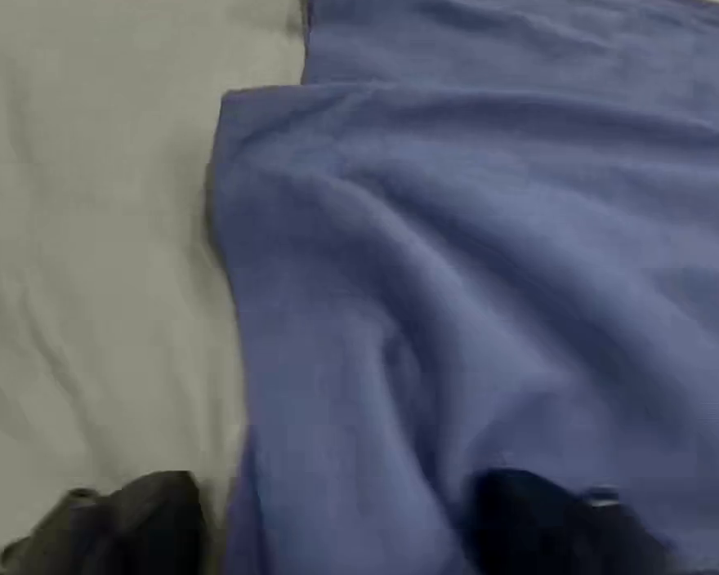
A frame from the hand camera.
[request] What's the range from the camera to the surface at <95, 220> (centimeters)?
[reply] 14
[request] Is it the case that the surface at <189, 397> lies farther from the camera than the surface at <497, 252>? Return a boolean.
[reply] False
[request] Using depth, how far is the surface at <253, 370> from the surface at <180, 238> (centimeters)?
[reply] 5
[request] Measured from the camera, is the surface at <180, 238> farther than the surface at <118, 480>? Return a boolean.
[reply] True
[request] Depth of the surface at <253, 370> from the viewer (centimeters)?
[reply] 12
